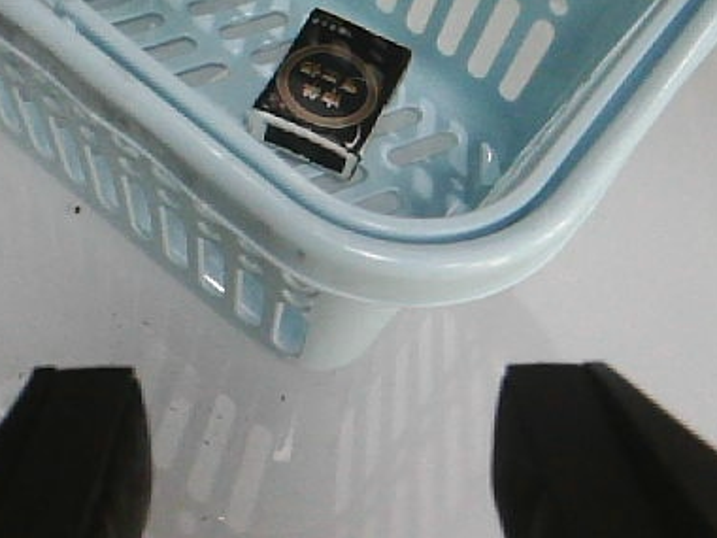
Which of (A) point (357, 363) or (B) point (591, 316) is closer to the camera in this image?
(A) point (357, 363)

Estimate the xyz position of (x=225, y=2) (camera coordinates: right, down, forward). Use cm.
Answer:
(-6.9, -13.8, 47.0)

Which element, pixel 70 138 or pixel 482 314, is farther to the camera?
pixel 482 314

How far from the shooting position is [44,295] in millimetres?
395

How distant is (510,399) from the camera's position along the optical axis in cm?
11.0

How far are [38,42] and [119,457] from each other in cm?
16.0

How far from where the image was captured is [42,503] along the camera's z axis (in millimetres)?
88

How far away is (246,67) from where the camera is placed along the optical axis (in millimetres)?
456

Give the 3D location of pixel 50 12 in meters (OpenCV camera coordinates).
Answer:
(-0.078, -0.065, 0.228)

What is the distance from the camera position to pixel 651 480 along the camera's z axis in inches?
3.64

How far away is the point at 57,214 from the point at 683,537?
1.203 feet

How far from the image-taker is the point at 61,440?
0.317 ft

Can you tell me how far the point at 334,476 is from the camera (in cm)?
38.8

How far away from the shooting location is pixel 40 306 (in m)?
0.392

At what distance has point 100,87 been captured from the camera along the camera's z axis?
0.225m

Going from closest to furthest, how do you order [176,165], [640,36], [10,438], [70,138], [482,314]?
[10,438]
[176,165]
[640,36]
[70,138]
[482,314]

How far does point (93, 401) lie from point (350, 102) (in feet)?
1.101

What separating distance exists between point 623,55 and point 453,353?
18.5 cm

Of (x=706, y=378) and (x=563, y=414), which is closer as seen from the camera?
(x=563, y=414)

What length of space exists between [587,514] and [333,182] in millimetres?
352

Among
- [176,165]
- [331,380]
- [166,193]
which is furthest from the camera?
[331,380]

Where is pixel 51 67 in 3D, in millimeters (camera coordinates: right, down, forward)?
(-80, -52, 235)

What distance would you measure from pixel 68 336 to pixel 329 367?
11.0 cm
